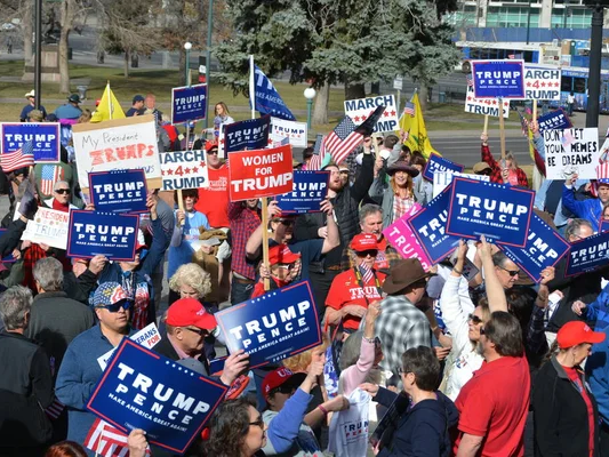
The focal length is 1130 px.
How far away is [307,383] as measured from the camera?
6.20 m

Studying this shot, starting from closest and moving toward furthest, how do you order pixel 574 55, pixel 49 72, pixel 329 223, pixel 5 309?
pixel 5 309
pixel 329 223
pixel 49 72
pixel 574 55

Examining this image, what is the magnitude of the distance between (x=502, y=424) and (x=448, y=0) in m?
33.8

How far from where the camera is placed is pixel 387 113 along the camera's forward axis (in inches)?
640

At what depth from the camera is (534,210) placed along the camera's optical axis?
30.8 feet

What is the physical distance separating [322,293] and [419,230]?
162 cm

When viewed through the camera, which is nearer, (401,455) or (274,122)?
(401,455)

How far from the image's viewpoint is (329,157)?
1342cm

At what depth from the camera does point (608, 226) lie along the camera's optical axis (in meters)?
11.0

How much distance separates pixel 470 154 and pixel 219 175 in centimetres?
2508

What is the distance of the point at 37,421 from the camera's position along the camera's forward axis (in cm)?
724

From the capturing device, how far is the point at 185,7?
61.4 meters

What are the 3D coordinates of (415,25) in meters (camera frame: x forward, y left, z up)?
(37.03, -3.62, 6.62)

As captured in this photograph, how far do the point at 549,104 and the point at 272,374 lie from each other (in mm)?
47820

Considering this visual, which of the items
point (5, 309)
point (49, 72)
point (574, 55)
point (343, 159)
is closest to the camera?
point (5, 309)

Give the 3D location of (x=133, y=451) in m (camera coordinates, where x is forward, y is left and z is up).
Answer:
(5.79, 0.87, -1.14)

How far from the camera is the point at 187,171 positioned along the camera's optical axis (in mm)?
12912

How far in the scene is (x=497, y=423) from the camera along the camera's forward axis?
6650mm

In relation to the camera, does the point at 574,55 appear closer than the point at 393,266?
No

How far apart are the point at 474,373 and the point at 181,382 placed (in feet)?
7.21

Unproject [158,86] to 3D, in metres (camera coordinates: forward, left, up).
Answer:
(57.23, 7.37, 7.17)

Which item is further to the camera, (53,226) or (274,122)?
(274,122)

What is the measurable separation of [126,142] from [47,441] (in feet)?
16.6
